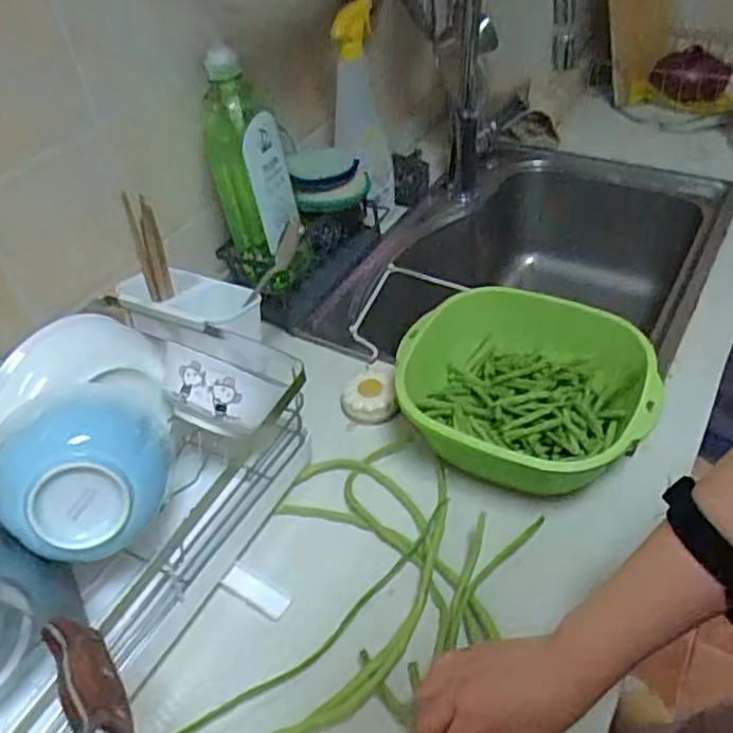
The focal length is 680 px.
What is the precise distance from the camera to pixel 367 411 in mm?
719

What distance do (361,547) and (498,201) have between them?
2.156 ft

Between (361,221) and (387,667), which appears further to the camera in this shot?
(361,221)

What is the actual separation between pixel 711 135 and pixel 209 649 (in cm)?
114.5

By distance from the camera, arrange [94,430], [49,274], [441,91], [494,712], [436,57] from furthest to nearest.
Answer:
1. [441,91]
2. [436,57]
3. [49,274]
4. [94,430]
5. [494,712]

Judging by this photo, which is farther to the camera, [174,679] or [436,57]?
[436,57]

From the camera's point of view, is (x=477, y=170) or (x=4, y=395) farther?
(x=477, y=170)

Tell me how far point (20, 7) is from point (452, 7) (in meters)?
0.649

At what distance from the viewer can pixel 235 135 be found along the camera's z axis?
73.0 centimetres

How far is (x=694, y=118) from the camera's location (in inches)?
45.84

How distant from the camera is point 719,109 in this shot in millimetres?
1161

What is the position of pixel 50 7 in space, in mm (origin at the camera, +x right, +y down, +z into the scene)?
(-271, -308, 584)

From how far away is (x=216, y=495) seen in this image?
0.569 meters

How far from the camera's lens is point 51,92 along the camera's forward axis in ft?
2.038

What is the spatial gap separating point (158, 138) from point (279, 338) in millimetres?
250

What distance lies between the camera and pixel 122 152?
679 millimetres

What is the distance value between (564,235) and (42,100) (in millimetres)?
797

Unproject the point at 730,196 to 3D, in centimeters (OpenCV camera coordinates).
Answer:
(51.1, -23.9, 95.5)

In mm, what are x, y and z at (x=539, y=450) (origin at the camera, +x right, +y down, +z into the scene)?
(164, 80, 642)

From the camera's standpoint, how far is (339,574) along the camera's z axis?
602mm

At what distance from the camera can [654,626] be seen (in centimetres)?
40.3

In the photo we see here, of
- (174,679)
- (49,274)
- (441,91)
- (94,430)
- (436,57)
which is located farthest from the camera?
(441,91)

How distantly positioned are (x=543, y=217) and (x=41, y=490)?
872mm
